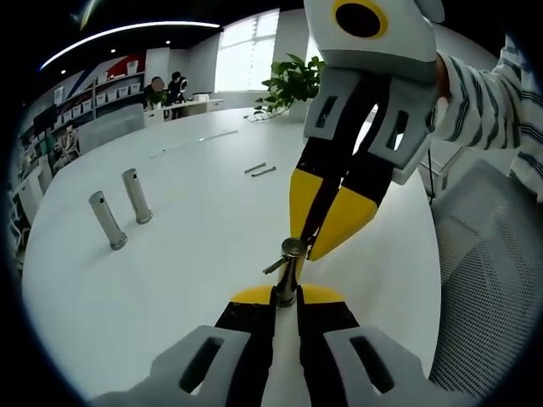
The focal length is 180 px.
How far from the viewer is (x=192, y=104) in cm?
251.6

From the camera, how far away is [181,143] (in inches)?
16.55

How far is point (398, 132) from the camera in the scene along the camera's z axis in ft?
0.255

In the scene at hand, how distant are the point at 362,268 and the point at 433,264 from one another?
114mm

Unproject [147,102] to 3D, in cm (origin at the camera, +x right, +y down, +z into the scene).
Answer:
(-243.0, -187.8, 209.4)

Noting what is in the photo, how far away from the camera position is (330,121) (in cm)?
9.7

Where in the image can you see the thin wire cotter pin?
(273, 265)

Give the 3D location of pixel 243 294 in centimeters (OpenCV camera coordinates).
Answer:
(-2.2, 4.8, 9.0)

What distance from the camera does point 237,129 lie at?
563 mm

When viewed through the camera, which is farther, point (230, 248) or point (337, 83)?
point (230, 248)

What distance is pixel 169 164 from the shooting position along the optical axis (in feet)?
1.001

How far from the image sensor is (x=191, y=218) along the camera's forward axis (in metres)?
0.192

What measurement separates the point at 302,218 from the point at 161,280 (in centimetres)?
13.3

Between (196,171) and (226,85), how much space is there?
12.787 ft

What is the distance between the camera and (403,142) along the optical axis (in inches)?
2.87

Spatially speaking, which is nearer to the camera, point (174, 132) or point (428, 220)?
point (428, 220)

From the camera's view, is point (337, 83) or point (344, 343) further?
point (337, 83)

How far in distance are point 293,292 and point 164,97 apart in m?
3.491
